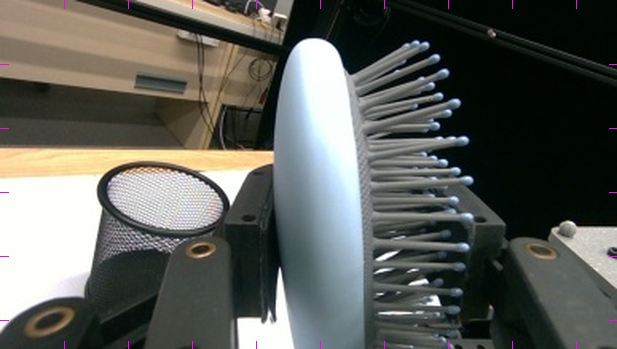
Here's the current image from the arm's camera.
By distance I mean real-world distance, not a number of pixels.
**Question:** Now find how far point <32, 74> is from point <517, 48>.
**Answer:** ~156.5 cm

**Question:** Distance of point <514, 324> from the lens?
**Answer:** ~6.9 cm

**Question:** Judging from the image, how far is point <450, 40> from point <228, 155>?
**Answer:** ~95.2 cm

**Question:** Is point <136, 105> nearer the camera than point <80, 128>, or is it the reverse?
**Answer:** point <80, 128>

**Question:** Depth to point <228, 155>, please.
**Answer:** ~60.5 cm

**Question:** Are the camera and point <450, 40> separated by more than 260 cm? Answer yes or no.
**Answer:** no

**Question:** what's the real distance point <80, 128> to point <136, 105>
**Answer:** ~46.3 cm

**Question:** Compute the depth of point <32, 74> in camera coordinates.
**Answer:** ~116.1 cm

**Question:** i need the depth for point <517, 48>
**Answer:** ~102.8 cm

